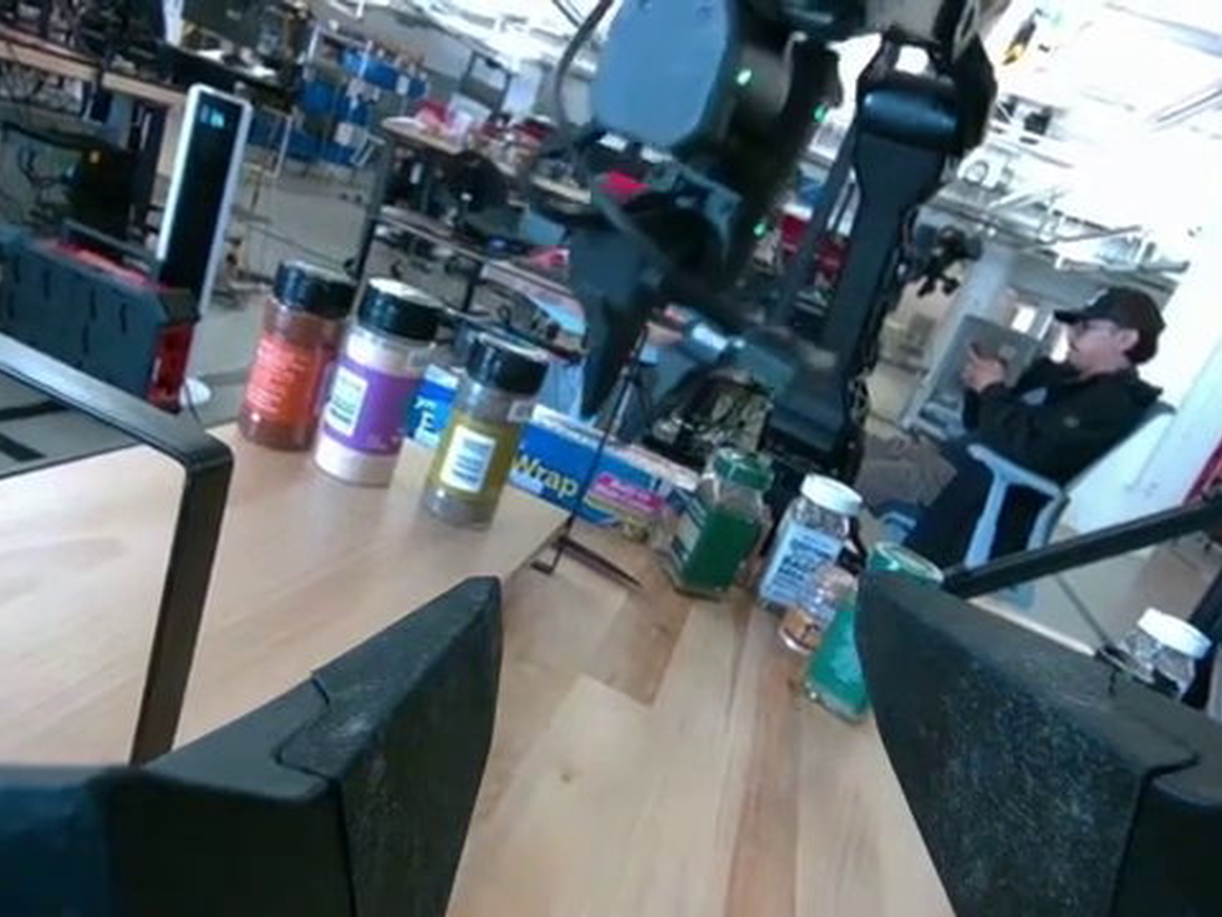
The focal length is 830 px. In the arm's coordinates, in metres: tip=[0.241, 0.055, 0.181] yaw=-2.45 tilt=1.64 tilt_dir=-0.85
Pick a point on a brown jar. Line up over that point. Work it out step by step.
Brown jar: pixel (311, 296)
Where the gripper would land: below the image
Error right in the image ≈ -0.163 m
Error up in the image ≈ 0.355 m
Image right, in the arm's axes = (cos(yaw), sin(yaw)) = (cos(-2.45), sin(-2.45)) = (-0.770, -0.638)
Image up, in the arm's axes = (-sin(yaw), cos(yaw)) = (0.638, -0.770)
Move = error right × image right + error up × image up = -0.163 × (-0.770, -0.638) + 0.355 × (0.638, -0.770) = (0.352, -0.169) m
Target = tip + move = (0.241, 0.055) + (0.352, -0.169) = (0.593, -0.114) m
Length of the move = √(0.352² + (-0.169)²) = 0.390 m
Lined up before the move (within 0.02 m)? 0.390 ≥ 0.02, so no
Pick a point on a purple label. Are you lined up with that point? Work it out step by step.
Purple label: pixel (372, 396)
Where the gripper would land: below the image
Error right in the image ≈ -0.114 m
Error up in the image ≈ 0.348 m
Image right, in the arm's axes = (cos(yaw), sin(yaw)) = (cos(-2.45), sin(-2.45)) = (-0.770, -0.638)
Image up, in the arm's axes = (-sin(yaw), cos(yaw)) = (0.638, -0.770)
Move = error right × image right + error up × image up = -0.114 × (-0.770, -0.638) + 0.348 × (0.638, -0.770) = (0.310, -0.195) m
Target = tip + move = (0.241, 0.055) + (0.310, -0.195) = (0.551, -0.140) m
Length of the move = √(0.310² + (-0.195)²) = 0.366 m
Lined up (within 0.02 m)? 0.366 ≥ 0.02, so no
